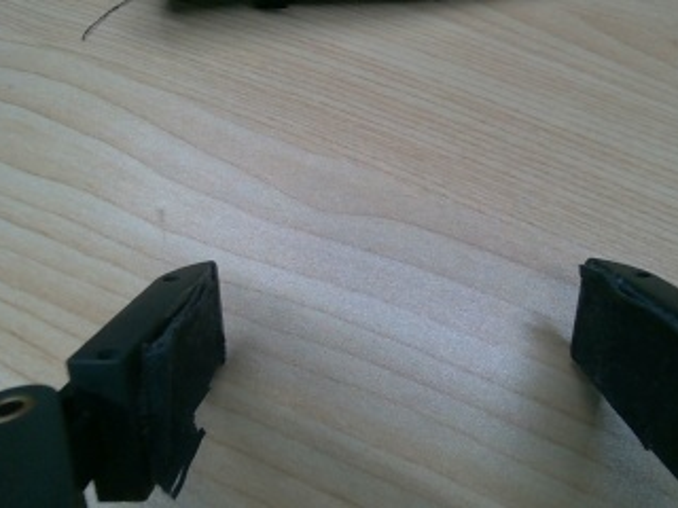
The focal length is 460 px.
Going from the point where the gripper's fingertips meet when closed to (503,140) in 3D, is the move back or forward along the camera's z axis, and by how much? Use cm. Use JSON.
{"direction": "forward", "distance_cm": 2.1}

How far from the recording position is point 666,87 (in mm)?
142

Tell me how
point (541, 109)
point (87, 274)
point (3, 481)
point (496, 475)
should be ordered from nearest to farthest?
1. point (3, 481)
2. point (496, 475)
3. point (87, 274)
4. point (541, 109)

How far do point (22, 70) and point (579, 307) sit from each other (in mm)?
177

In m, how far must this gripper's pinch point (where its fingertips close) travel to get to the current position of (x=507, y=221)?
0.035

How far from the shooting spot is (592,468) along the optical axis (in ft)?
0.297

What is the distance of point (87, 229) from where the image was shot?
12.2 cm

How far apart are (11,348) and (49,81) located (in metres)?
0.090

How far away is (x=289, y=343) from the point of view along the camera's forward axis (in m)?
0.105

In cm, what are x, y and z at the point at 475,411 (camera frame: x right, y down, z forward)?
(2.9, 3.4, 9.7)

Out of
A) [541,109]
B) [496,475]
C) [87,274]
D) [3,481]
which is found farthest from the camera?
[541,109]

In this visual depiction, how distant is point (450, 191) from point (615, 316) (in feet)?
0.190

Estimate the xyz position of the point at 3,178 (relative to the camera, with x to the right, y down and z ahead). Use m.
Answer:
(-0.093, -0.021, 0.131)

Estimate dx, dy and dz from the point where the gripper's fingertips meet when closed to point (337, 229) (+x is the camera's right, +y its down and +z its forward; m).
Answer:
(-0.014, -0.013, 0.008)

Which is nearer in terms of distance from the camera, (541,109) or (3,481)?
(3,481)

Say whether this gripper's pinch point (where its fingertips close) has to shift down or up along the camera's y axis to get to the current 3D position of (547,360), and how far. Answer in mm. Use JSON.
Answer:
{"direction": "down", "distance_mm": 18}

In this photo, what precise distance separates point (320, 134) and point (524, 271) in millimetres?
69

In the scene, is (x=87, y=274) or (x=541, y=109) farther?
(x=541, y=109)

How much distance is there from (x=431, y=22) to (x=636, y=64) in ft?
0.229

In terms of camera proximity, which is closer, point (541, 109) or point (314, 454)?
point (314, 454)

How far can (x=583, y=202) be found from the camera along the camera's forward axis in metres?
0.122

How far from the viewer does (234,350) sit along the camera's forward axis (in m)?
0.105

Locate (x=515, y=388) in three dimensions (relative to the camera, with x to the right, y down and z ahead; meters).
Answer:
(0.039, 0.029, 0.099)

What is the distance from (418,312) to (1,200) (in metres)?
0.115

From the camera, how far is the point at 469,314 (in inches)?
4.23

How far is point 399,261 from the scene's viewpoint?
0.376 feet

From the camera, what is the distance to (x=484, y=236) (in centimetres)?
11.7
